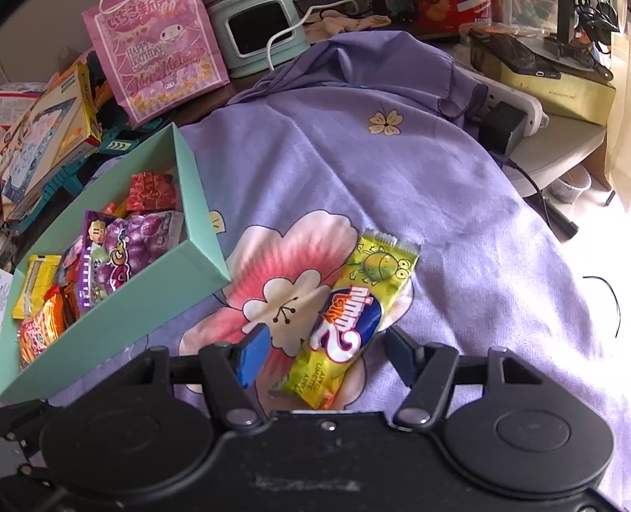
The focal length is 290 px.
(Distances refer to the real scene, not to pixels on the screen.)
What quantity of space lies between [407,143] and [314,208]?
121 mm

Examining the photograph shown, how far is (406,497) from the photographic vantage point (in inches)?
1.37

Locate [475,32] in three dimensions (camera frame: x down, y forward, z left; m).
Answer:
(-0.364, 0.315, -0.237)

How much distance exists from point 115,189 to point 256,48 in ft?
1.187

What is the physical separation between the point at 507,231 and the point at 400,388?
142 millimetres

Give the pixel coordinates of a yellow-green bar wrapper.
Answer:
(351, 323)

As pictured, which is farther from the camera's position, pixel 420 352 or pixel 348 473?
pixel 420 352

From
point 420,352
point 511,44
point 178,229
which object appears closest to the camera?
point 420,352

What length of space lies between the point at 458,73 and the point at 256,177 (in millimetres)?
275

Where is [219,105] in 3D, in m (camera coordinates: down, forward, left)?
(-0.275, 0.443, 0.189)

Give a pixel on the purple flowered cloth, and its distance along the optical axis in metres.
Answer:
[394,166], 0.252 metres

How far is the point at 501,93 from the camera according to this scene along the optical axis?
0.871 feet

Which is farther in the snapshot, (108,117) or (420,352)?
(108,117)

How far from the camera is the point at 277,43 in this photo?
0.439 metres

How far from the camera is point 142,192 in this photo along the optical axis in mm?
278

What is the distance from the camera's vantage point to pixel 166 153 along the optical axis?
332 millimetres

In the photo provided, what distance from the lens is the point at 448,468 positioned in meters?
0.040

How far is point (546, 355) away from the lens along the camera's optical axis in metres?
0.137

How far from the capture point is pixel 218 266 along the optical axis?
207 millimetres
